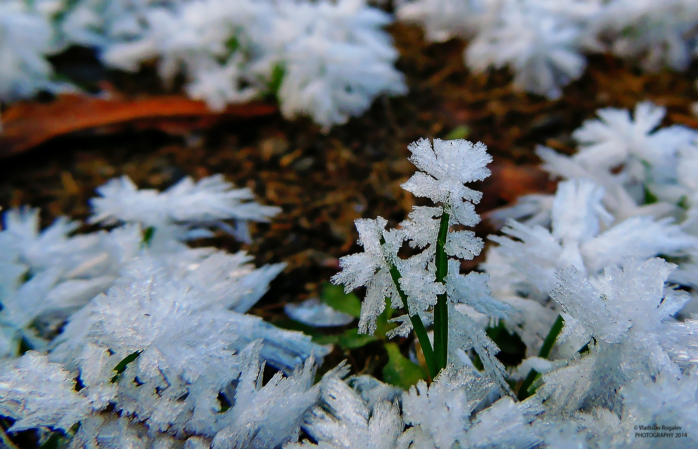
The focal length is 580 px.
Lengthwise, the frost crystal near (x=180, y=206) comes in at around four centimetres.
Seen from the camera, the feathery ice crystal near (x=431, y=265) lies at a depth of ten centimetres.
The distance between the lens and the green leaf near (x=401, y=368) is eleven centimetres.
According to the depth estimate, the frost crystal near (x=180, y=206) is thirteen centimetres from the camera.
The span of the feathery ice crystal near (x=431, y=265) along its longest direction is four centimetres.
